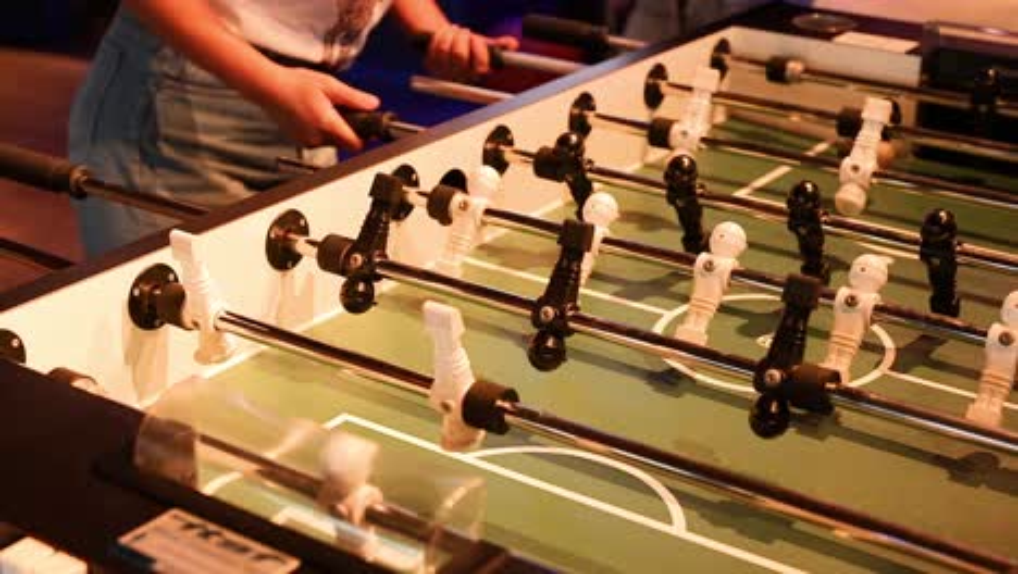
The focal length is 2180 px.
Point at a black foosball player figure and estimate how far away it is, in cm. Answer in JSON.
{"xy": [790, 366], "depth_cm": 147.1}
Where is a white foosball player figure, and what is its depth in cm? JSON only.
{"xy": [451, 377], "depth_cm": 142.8}
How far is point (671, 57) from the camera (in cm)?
217.7
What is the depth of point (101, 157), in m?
2.06
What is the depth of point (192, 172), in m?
2.05
